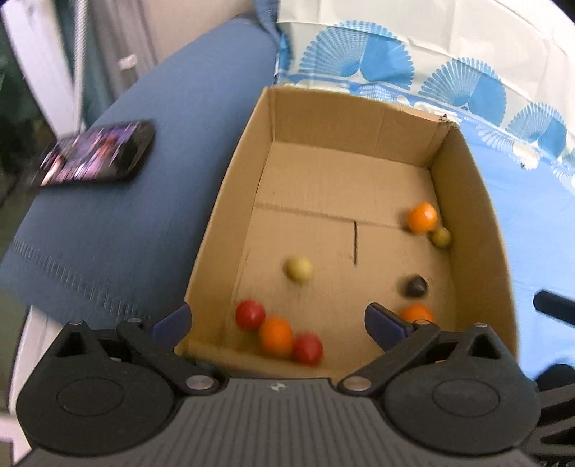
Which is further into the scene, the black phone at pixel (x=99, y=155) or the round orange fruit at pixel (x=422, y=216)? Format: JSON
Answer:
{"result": "round orange fruit"}
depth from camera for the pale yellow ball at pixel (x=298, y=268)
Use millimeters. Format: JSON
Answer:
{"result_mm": 277}
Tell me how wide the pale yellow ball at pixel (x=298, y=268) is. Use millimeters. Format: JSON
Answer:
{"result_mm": 31}
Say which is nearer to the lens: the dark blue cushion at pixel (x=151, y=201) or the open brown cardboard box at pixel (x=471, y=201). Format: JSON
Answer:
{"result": "dark blue cushion"}
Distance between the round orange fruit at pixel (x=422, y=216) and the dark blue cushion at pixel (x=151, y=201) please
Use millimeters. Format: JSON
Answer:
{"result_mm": 307}
